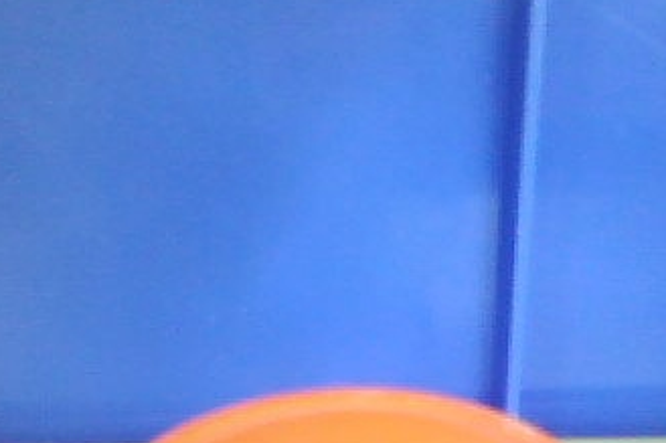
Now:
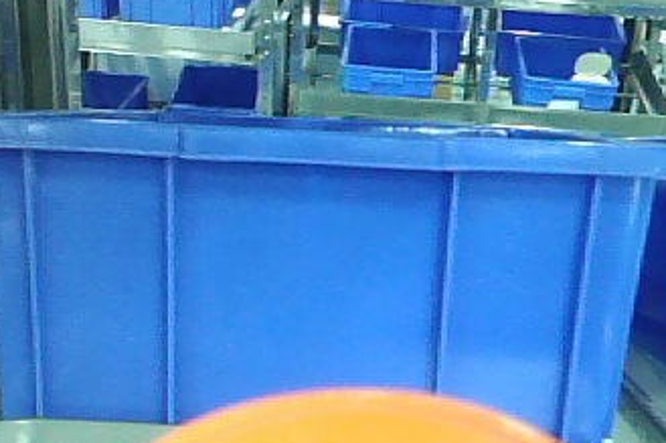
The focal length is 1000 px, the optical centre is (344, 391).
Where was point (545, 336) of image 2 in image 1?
out of view
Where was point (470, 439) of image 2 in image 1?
moved
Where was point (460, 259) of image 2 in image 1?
[566, 19]
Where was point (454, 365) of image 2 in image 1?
[547, 273]
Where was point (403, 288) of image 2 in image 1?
[428, 102]
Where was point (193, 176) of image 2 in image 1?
out of view
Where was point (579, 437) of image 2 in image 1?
out of view
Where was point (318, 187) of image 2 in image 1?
out of view
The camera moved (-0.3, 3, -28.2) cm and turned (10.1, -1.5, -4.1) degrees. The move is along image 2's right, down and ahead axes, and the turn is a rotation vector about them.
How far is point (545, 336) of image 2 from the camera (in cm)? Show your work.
In image 1: out of view, so can't triangulate
Estimated depth ≈ 50.3 cm
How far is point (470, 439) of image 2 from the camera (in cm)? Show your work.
In image 1: it moved, so can't triangulate
Estimated depth ≈ 9.5 cm
